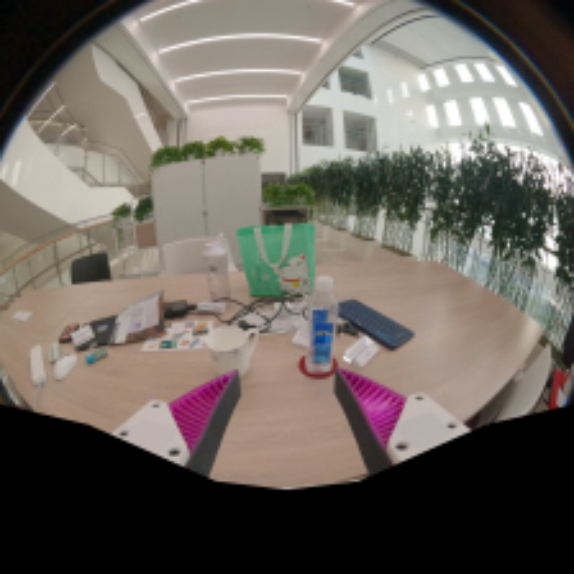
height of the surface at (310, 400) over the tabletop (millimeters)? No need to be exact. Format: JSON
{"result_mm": 0}
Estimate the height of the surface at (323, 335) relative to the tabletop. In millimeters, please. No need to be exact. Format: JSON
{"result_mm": 108}
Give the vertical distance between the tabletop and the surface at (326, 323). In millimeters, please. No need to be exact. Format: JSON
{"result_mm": 132}
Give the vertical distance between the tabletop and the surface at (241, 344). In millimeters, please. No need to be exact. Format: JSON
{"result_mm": 91}
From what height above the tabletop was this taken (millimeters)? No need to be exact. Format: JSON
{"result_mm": 355}
